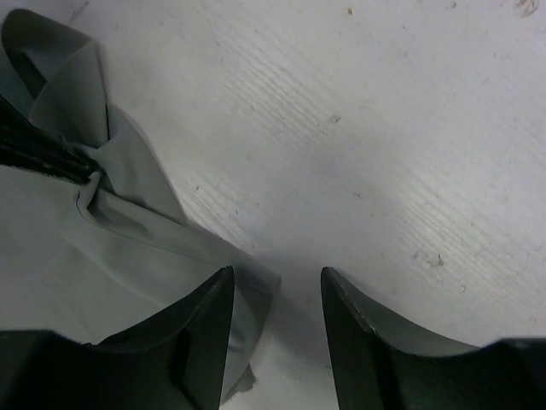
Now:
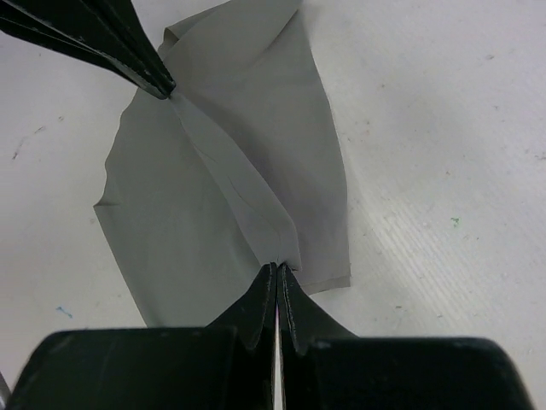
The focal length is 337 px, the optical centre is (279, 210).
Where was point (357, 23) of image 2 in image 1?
[146, 100]
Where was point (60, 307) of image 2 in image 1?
out of view
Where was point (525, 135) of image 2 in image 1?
[409, 230]
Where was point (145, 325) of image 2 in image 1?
out of view
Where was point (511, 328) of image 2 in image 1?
out of view
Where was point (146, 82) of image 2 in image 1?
moved
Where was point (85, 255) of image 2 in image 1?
out of view
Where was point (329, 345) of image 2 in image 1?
on the gripper
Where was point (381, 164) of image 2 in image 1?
hidden
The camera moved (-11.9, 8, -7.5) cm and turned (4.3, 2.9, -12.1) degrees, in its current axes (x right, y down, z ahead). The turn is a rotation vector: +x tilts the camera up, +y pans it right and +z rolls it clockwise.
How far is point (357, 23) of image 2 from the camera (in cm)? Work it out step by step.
In image 1: (146, 100)
Lens distortion: small
Corrected for the turn = (146, 100) rotated by (-4.3, -2.9, 12.1) degrees = (153, 99)
Disparity in x = 153 - 357 = -204 px
Pixels from centre = 153 - 279 = -126 px
Depth = (focal length · move right - pixels from centre · move ahead) / disparity = (337 · (-11.9) - (-126) · (-7.5)) / (-204) = (-4010.3 - 945) / (-204) = -4955.3 / (-204) = 24.3 cm
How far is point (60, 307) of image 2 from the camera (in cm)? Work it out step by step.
In image 1: out of view, so can't triangulate
Estimated depth ≈ 27.8 cm
